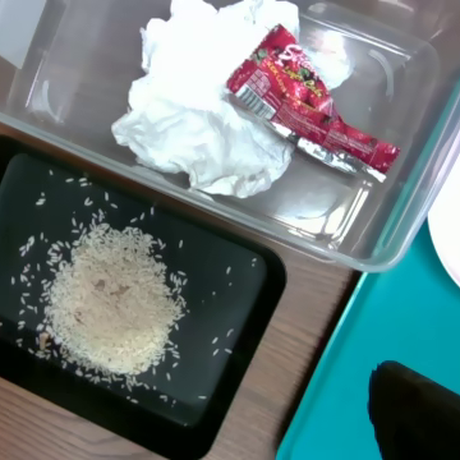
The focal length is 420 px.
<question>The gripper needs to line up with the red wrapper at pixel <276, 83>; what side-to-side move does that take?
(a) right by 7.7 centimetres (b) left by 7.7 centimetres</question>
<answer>(a)</answer>
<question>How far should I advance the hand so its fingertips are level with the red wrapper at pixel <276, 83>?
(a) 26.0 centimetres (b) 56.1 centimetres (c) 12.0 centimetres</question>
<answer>(a)</answer>
